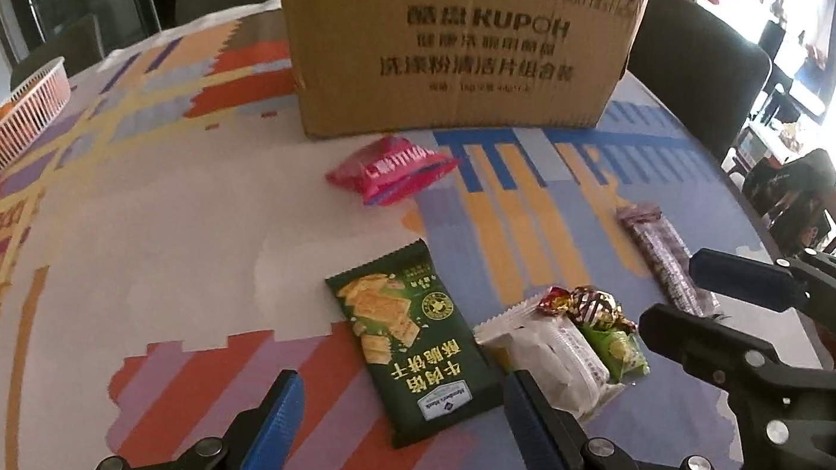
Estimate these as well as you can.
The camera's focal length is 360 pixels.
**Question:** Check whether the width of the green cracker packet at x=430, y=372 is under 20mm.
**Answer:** nope

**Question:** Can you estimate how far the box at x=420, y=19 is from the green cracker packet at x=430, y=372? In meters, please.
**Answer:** 0.183m

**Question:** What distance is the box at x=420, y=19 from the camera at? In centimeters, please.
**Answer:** 16.3cm

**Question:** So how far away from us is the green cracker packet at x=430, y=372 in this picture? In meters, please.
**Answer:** 0.143m

